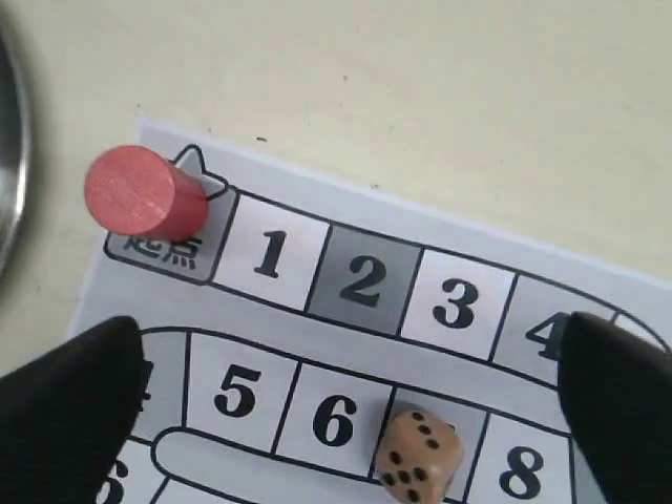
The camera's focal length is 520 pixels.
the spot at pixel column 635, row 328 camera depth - 251 millimeters
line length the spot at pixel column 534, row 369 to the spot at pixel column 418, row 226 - 88 millimeters
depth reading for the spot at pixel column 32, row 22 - 253 millimeters
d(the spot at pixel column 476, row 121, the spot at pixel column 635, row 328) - 126 millimeters
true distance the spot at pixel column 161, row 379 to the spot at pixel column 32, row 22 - 183 millimeters
